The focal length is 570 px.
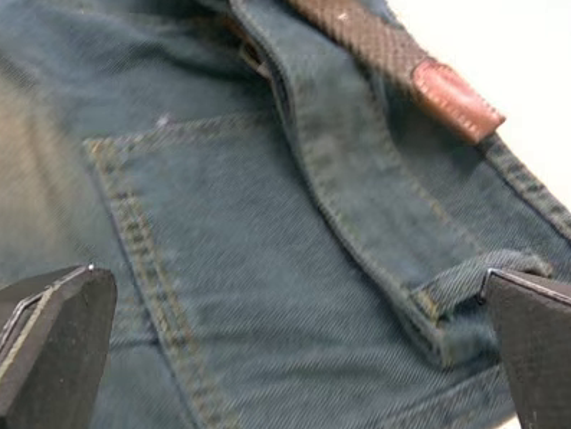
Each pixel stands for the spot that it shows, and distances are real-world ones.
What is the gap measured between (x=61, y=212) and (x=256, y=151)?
0.273 ft

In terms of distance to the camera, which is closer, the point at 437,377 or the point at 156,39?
the point at 437,377

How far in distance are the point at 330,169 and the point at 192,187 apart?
56 millimetres

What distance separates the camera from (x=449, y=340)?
0.610 ft

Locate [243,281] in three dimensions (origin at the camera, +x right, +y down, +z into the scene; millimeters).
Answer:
(-15, 23, 197)

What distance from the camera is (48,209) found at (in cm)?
20.5

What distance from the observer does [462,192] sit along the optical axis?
246 millimetres

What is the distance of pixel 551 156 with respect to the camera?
0.950 ft

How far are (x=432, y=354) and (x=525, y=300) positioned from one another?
0.103 m

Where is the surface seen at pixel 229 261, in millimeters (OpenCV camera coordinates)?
(-20, 17, 202)

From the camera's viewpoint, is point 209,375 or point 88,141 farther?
point 88,141

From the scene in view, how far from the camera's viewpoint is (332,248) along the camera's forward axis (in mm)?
215

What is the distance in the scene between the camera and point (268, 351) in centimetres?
18.1

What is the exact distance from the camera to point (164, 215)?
0.692ft

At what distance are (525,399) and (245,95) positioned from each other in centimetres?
19.9

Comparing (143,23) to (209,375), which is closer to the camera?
(209,375)

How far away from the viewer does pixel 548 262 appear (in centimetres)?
22.7

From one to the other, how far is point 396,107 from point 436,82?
0.019 m

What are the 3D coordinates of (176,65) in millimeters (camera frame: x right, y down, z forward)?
(-50, -68, 265)

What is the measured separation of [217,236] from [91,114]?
0.079 m

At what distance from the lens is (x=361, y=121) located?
0.800 feet
